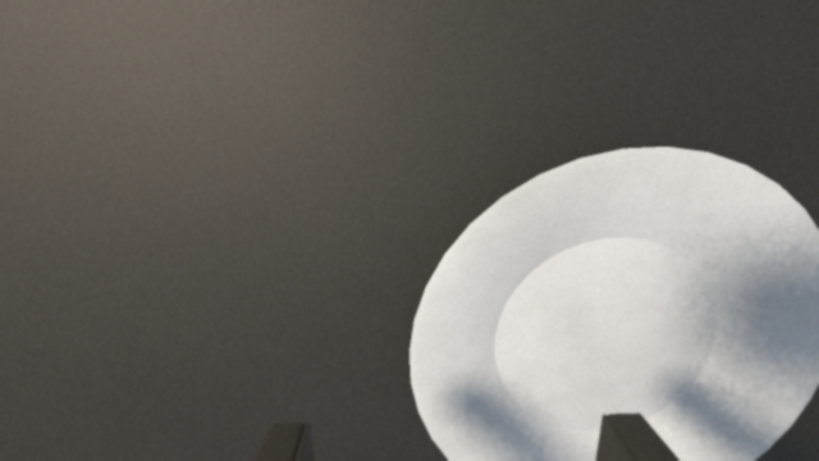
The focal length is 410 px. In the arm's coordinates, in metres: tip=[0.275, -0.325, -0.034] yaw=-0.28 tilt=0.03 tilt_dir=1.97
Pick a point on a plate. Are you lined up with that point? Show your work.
Plate: pixel (623, 313)
Going straight down, the gripper lands at: (438, 309)
Offset right in the image ~ 0.077 m
Offset up in the image ~ -0.009 m
Image right, in the arm's axes = (cos(yaw), sin(yaw)) = (cos(-0.28), sin(-0.28)) = (0.961, -0.276)
Image up, in the arm's axes = (-sin(yaw), cos(yaw)) = (0.276, 0.961)
Move = offset right * image right + offset up * image up = 0.077 * (0.961, -0.276) + (-0.009) * (0.276, 0.961) = (0.072, -0.030) m
Goal = tip + move = (0.275, -0.325) + (0.072, -0.030) = (0.347, -0.355) m
Distance to move = sqrt(0.072**2 + (-0.030)**2) = 0.078 m
Lined up (within 0.02 m)? 0.078 >= 0.02, so no
